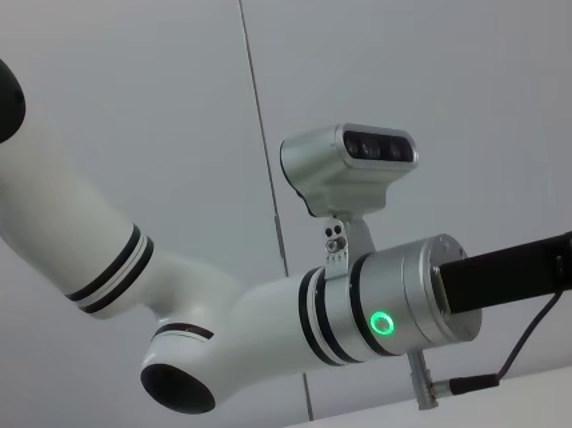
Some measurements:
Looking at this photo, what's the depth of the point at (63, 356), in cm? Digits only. 80.3
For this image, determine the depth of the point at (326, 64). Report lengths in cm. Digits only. 83.7
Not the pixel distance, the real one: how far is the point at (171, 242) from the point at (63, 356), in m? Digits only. 0.152
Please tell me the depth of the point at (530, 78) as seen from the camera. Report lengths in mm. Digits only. 868
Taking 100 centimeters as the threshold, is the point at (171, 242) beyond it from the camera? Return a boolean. False
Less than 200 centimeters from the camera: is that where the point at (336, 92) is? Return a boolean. True
